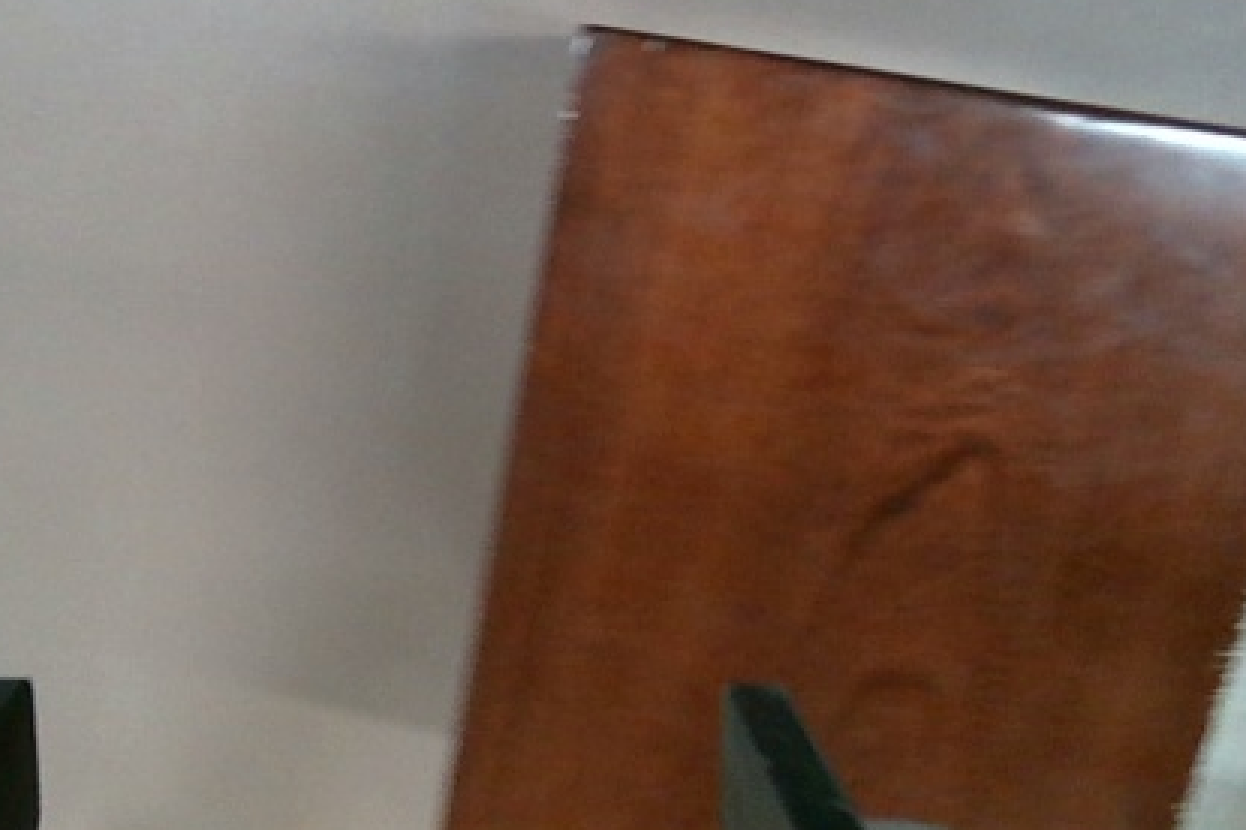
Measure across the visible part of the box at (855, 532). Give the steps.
Actual span ≈ 25.1 cm
Edges: (511, 462), (1239, 612)
Span in pixels = sqrt((1239 - 511)^2 + (612 - 462)^2) = 743 px
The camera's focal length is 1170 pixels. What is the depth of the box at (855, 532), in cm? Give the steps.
Distance = focal length * actual span / span in pixels = 1170 * 25.1 / 743 = 39.5 cm
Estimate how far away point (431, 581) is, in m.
0.67
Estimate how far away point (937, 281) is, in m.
0.39
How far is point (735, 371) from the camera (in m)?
0.40
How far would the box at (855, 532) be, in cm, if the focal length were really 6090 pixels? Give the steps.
Distance = focal length * actual span / span in pixels = 6090 * 25.1 / 743 = 205.7 cm
